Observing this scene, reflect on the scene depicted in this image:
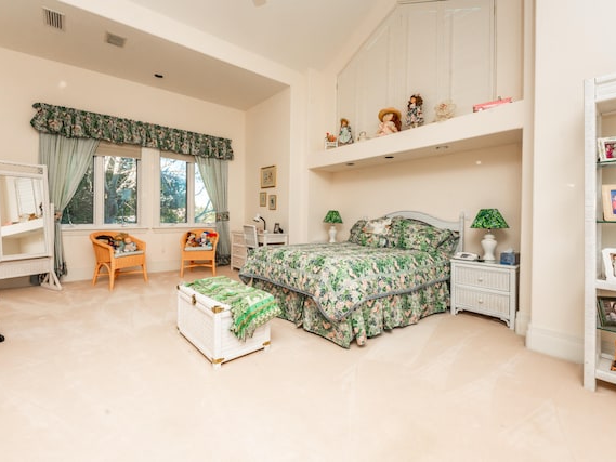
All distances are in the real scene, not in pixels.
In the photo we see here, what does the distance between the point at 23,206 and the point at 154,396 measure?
3683 millimetres

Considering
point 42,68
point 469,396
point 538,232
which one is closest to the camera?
point 469,396

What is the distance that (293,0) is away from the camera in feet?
12.6

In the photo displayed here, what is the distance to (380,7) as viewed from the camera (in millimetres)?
4210

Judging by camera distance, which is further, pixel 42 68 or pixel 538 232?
pixel 42 68

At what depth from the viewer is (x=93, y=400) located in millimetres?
1667

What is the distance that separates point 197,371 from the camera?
2.01m

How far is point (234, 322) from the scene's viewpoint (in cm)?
210

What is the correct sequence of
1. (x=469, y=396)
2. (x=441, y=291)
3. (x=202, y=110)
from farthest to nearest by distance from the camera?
1. (x=202, y=110)
2. (x=441, y=291)
3. (x=469, y=396)

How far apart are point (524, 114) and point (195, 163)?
5018 mm

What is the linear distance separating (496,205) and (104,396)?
3.80 meters

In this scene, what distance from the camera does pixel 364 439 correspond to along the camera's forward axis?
1.41m

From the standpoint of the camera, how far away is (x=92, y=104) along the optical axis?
457 cm

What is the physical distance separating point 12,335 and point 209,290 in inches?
66.6

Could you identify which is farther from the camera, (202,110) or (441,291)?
(202,110)

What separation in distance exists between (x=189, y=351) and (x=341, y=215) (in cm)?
339

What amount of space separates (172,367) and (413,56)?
432 centimetres

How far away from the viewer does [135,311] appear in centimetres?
317

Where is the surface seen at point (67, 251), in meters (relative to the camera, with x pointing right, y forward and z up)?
(-3.55, 4.47, -0.31)

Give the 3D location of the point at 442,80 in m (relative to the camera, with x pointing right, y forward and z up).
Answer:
(1.60, 3.62, 1.79)

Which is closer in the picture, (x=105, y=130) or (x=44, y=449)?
(x=44, y=449)

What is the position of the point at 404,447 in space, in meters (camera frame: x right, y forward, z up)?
(0.43, 1.36, -0.97)

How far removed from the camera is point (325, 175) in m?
5.21
